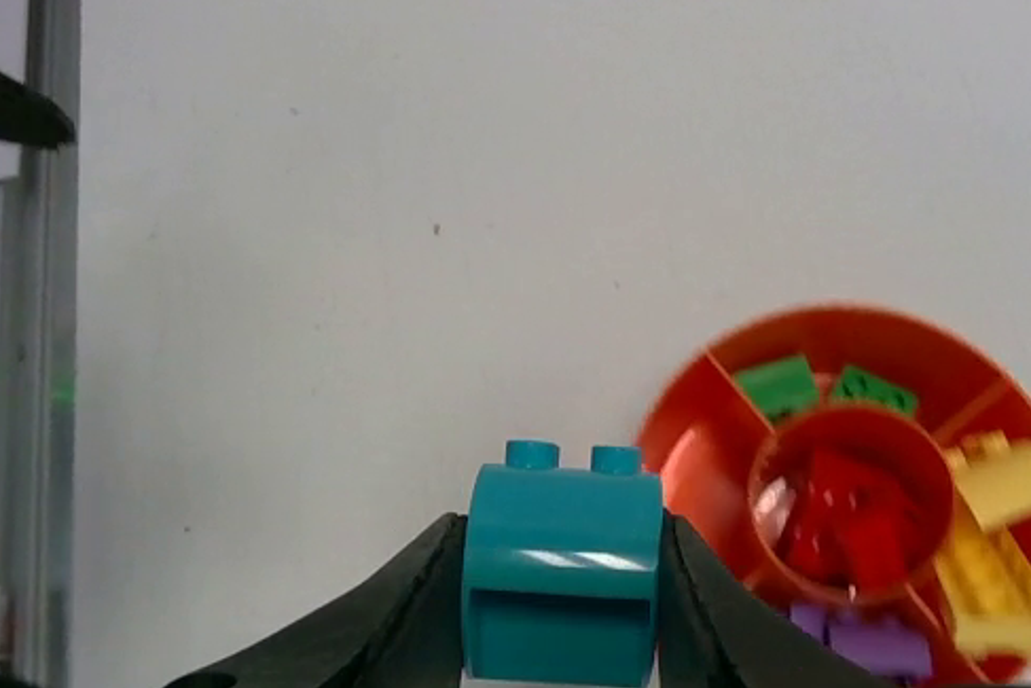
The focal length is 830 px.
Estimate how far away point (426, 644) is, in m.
0.106
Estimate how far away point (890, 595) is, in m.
0.247
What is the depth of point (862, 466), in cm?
28.7
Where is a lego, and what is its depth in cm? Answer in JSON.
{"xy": [562, 572], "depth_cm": 13.2}
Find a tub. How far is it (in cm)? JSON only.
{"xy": [667, 451], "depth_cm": 34.1}
